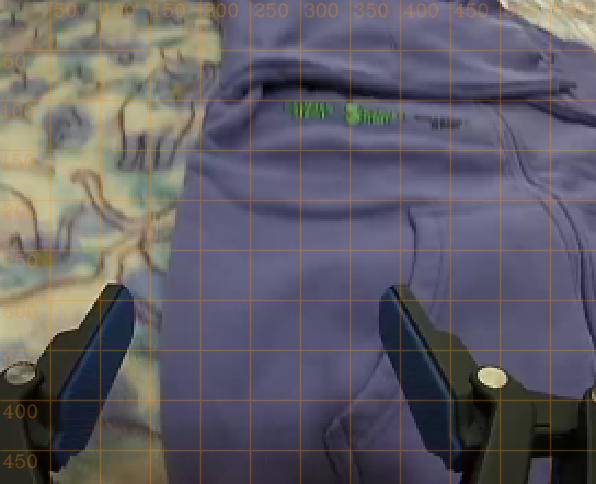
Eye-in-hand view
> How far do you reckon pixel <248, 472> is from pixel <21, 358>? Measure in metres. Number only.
0.111
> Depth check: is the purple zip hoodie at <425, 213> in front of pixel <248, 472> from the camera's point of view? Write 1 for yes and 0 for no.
0
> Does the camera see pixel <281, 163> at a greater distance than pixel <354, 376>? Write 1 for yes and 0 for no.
1
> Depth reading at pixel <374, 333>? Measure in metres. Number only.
0.187
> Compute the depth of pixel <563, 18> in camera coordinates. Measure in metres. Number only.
0.536
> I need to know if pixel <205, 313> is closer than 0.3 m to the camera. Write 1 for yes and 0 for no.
1
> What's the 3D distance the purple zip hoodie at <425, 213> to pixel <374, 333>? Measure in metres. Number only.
0.086
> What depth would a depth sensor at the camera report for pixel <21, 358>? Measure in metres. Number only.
0.157
